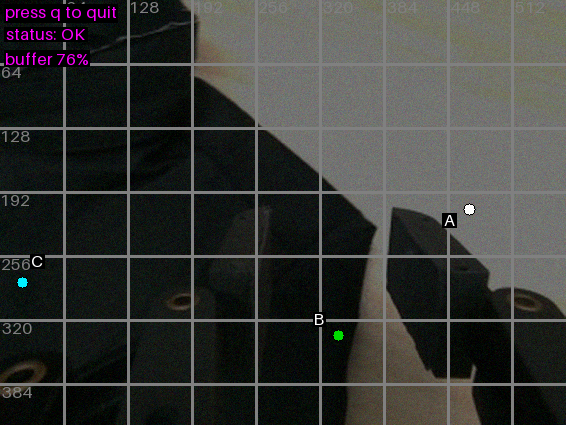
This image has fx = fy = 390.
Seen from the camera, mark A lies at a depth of 6 inches.
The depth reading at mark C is 5 inches.
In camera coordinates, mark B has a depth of 5 inches.
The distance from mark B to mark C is 4 inches.
